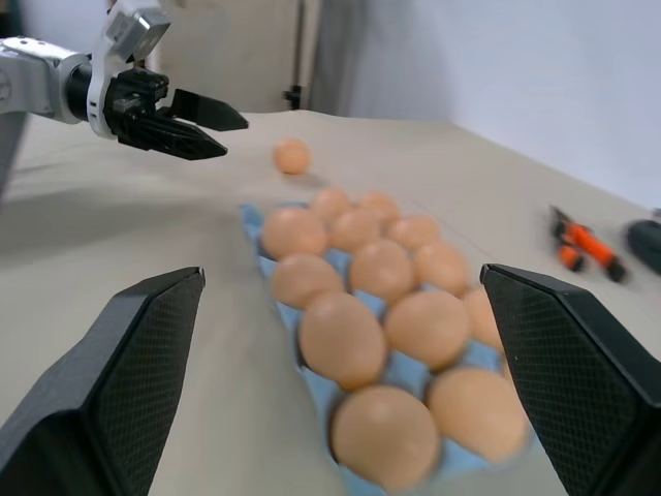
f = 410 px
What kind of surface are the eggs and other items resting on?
They are on a plain, pale tabletop.

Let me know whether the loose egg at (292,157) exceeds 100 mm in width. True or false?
false

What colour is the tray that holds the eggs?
Light blue

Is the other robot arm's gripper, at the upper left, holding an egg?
No, that gripper is empty.

